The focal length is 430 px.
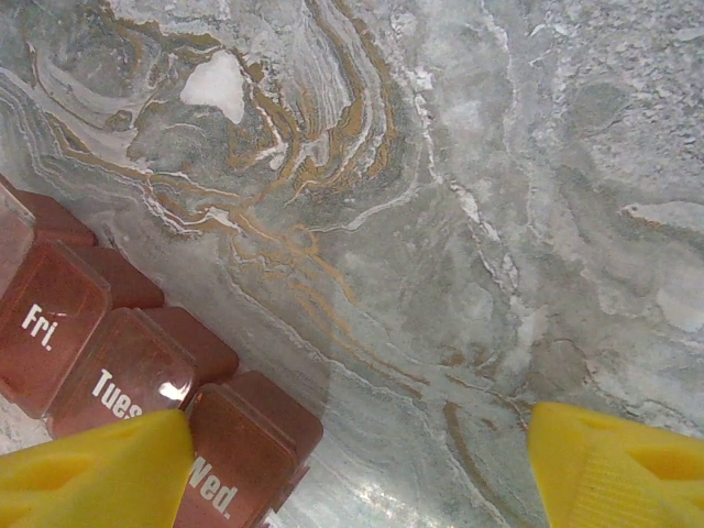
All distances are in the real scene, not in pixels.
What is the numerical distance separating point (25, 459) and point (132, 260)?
0.218 feet

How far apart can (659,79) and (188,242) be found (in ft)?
0.402

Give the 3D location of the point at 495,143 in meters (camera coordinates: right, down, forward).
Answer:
(0.034, -0.029, 0.102)

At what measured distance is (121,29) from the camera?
0.423ft

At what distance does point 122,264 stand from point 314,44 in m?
0.079

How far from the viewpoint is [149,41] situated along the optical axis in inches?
4.99

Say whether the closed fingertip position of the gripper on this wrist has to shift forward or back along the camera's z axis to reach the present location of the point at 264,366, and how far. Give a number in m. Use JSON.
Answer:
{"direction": "forward", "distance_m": 0.022}

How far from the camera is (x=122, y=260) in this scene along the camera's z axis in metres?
0.120

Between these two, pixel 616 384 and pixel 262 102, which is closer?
pixel 616 384

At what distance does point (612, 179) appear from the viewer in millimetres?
96

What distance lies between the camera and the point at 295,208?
11.4 centimetres

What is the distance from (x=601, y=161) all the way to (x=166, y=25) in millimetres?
124

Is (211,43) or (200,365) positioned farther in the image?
(211,43)

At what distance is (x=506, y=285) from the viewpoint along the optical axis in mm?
101

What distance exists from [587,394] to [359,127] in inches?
3.29

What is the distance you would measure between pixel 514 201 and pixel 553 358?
0.037m

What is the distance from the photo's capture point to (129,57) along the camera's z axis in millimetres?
128

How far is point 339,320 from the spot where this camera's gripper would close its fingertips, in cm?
2.7

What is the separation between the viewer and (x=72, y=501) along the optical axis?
5.8 centimetres

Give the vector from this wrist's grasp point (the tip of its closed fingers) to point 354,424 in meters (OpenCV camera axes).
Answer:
(-0.001, 0.005, 0.015)

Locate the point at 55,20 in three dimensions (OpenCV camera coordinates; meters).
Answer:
(-0.095, -0.078, 0.135)

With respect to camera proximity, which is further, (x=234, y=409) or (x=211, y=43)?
(x=211, y=43)

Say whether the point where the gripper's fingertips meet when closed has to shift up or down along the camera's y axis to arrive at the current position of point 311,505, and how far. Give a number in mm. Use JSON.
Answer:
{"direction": "down", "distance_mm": 27}

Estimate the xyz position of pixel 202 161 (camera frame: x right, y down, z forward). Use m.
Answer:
(-0.043, -0.029, 0.121)

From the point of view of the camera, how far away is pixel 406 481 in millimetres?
105
